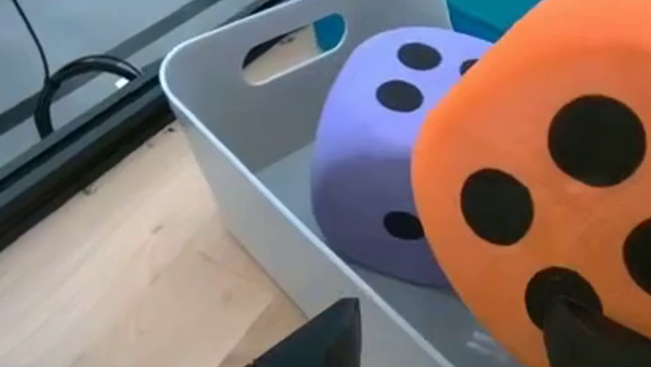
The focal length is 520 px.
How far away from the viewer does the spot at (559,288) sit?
9.0 cm
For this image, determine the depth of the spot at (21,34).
162.0 cm
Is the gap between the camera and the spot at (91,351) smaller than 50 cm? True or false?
True
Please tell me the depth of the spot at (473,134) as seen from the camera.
9.3 cm
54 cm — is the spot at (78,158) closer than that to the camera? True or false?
True
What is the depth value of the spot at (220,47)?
21.7 cm
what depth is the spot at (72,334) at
21.8 cm
